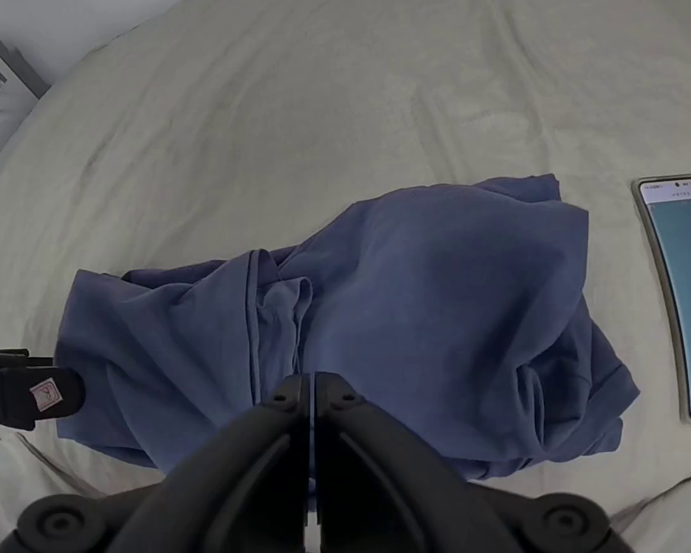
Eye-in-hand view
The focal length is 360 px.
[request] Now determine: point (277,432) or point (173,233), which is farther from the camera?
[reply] point (173,233)
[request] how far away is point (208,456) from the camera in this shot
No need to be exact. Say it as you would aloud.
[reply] three inches
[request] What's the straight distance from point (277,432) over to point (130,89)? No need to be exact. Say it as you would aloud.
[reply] twenty-seven inches
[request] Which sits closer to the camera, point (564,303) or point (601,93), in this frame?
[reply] point (564,303)
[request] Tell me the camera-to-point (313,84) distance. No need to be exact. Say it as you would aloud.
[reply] thirteen inches
